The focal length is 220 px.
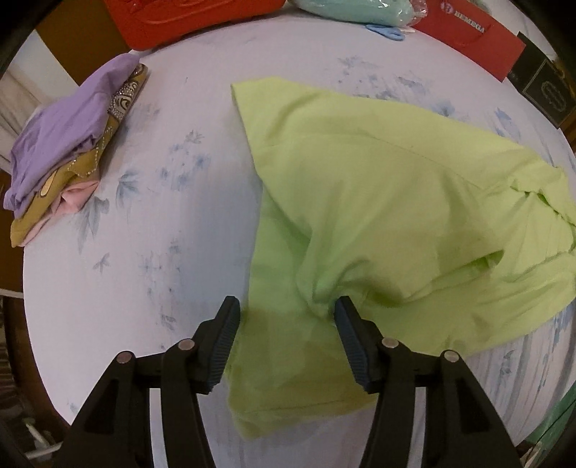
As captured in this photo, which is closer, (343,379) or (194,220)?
(343,379)

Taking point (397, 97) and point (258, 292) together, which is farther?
point (397, 97)

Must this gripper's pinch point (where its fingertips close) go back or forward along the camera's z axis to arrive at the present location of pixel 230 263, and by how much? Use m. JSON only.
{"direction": "forward", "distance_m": 0.031}

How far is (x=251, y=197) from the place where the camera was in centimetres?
17.1

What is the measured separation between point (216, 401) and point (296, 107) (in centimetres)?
25.0

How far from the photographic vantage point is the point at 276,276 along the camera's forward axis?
5.68 inches

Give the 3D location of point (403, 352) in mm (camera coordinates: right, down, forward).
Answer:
(47, 43, 72)

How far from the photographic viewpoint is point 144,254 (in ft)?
0.55

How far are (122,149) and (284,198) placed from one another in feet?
0.75

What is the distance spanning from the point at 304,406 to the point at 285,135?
0.660 ft

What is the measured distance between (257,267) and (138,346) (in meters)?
0.14

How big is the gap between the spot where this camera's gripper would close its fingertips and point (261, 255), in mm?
37

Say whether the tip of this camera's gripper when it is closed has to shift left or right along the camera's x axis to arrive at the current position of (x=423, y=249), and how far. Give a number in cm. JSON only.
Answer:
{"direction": "right", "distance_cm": 8.6}

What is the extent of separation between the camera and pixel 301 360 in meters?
0.13

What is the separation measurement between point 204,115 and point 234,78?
0.238ft

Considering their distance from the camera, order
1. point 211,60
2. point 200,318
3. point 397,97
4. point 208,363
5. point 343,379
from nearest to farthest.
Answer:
point 208,363, point 343,379, point 200,318, point 397,97, point 211,60

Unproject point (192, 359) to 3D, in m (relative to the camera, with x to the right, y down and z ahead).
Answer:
(-0.037, 0.046, 0.074)

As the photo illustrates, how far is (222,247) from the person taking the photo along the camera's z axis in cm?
16.5

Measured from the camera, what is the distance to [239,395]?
128 mm

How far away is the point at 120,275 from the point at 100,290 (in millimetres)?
38

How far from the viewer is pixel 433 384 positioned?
6.0cm

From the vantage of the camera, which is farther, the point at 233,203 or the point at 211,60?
the point at 211,60

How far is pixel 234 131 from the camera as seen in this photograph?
0.19 meters

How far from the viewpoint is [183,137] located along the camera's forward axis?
0.632 feet

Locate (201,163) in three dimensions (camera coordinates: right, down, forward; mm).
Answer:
(-78, -74, 183)

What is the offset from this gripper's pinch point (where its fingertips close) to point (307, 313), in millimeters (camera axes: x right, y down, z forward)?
(14, 9, 7)

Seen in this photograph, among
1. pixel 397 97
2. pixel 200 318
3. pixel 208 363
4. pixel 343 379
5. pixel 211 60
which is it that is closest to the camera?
pixel 208 363
